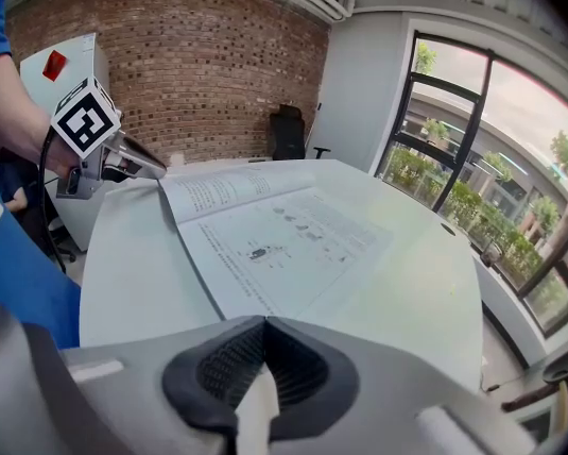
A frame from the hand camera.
Which one's further back, the spot at 357,108 or the spot at 240,208?
The spot at 357,108.
Checking: how far is the spot at 331,124 from my camera right now, in inches? No need to be exact.
86 in.
Where along the depth axis is the spot at 341,191, counting from the camera, in inches? No need to be exact.
15 in.
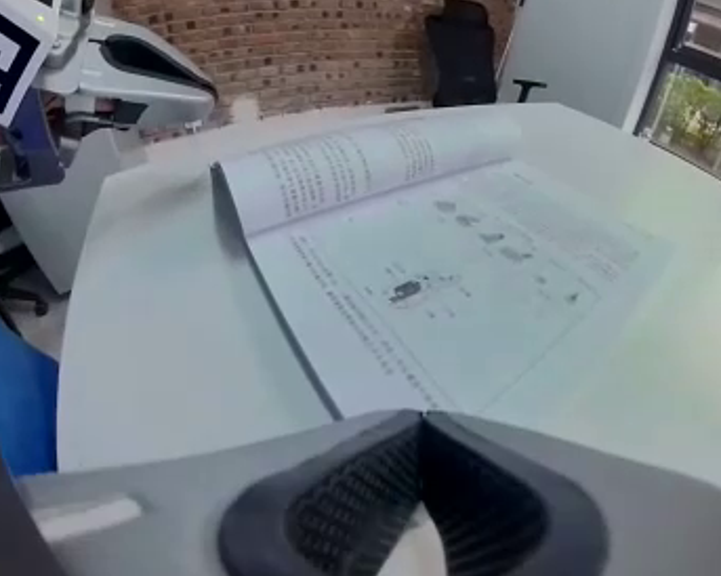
Which one's further back, the spot at 543,9 or the spot at 640,38?
The spot at 543,9.
Checking: how far is the spot at 532,371 from my camera right now, in inches? No need to be exact.
5 in.
Where along the depth axis is the spot at 646,40, counting from the camera, in inches? No need to be exact.
42 in.
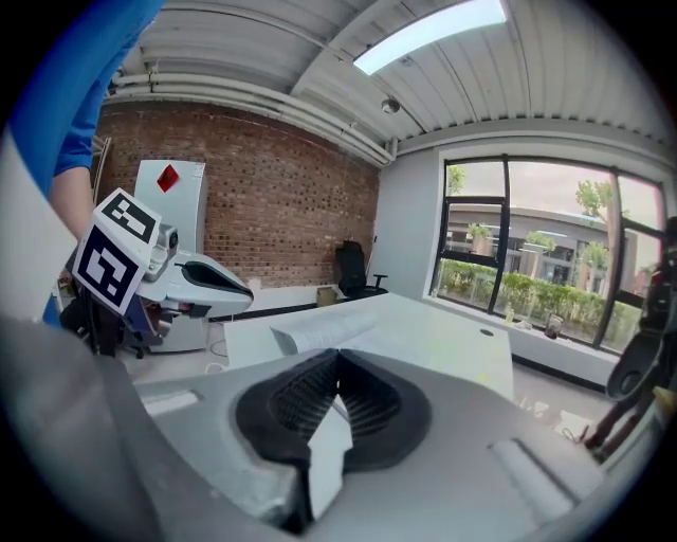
Which one's further back, the spot at 327,254 or the spot at 412,345?
The spot at 327,254.
Checking: how far is the spot at 349,341 from my camera right now, in inches? No need to be exact.
16 in.
Where along the depth axis is the spot at 422,342, counting from the camera, in inches? No need to be exact.
16 in.
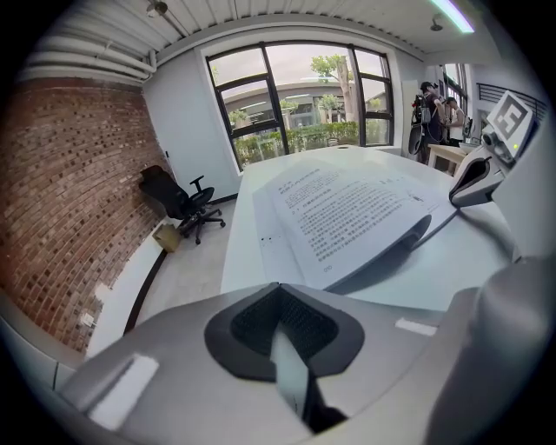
Which one's further back, the spot at 199,206 or the spot at 226,202?
The spot at 226,202.
Checking: how far is the spot at 377,135 from my camera right now, in inches? No need to be exact.
87 in.
Where along the depth axis is the spot at 171,162, counting from the camera, in inches? No need to be exact.
72 in.
